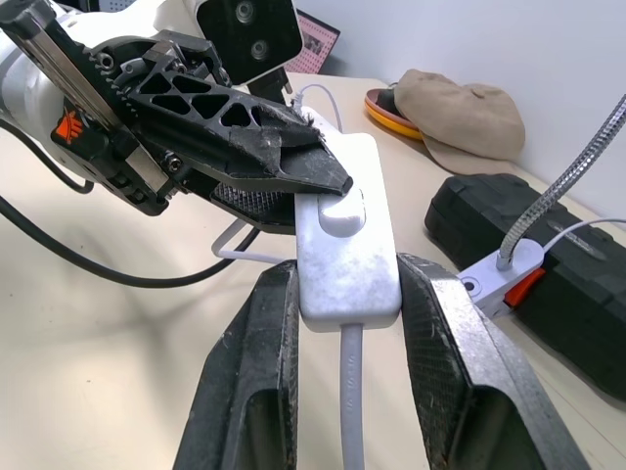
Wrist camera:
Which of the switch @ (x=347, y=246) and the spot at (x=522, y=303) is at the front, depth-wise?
switch @ (x=347, y=246)
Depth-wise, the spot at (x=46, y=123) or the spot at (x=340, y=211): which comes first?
spot at (x=340, y=211)
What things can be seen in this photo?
A robot arm, black gripper fingers, a white device with a cord, a tan cap, a black case, a metal gooseneck and some cables are in view.
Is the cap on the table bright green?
No, it's tan.
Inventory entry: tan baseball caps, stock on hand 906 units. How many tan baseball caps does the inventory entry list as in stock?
The entry lists 906 units in stock.
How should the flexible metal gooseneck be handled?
Bend it gently, without sharp kinks.
